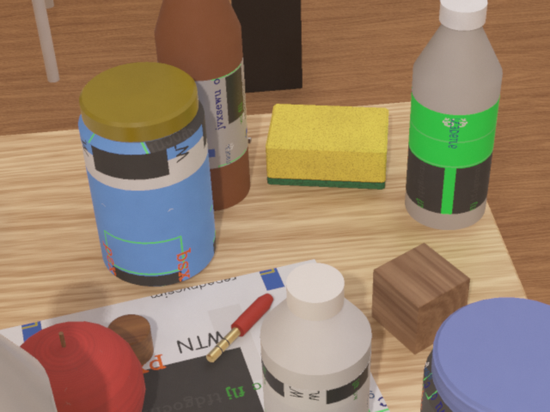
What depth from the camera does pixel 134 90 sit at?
0.650 meters

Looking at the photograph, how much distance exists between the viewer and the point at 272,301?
68.7 cm

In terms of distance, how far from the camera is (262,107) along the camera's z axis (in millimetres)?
2337

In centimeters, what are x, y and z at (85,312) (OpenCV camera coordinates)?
(-12.8, 7.2, 69.1)

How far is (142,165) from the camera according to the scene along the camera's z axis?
636mm

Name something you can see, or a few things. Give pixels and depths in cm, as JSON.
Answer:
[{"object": "sponge", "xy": [327, 146], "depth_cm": 76.7}, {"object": "block", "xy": [417, 295], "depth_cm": 63.3}]

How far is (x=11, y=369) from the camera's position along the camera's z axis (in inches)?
16.42

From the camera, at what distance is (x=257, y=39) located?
229.5cm

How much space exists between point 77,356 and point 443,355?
21.1 cm

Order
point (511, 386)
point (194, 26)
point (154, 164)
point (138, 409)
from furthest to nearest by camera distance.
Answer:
point (194, 26) → point (154, 164) → point (138, 409) → point (511, 386)

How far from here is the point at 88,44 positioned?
258.5cm

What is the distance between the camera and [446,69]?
2.201 ft

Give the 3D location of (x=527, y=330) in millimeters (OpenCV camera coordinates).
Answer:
(115, 57, 467)

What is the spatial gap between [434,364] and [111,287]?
0.313 metres

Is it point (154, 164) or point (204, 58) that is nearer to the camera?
point (154, 164)

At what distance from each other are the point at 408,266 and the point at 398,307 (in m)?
0.028

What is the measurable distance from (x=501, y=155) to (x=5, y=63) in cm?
122.0

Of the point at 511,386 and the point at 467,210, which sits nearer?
the point at 511,386
